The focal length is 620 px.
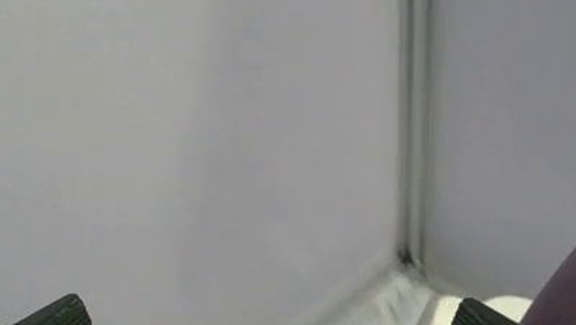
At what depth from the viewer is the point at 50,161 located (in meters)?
0.458

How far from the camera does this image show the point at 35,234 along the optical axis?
466 mm

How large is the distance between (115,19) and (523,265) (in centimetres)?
55.0

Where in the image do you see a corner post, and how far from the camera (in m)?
[414, 66], 0.726 m

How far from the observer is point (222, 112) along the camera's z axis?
1.841 feet

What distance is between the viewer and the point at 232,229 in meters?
0.618

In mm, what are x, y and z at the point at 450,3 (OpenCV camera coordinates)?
(175, -169, 686)

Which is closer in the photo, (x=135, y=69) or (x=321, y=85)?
(x=135, y=69)

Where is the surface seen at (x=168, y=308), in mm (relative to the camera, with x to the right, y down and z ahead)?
(-118, 143, 591)

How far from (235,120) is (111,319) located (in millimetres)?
214

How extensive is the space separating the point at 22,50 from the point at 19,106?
1.50 inches

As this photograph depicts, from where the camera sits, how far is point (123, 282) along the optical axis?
0.542 m

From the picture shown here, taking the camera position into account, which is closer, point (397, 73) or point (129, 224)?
point (129, 224)

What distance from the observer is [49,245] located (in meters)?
0.479

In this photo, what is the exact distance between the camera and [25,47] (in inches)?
16.61

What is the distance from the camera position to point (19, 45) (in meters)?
0.419

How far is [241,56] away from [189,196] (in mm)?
134

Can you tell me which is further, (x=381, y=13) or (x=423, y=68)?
(x=423, y=68)
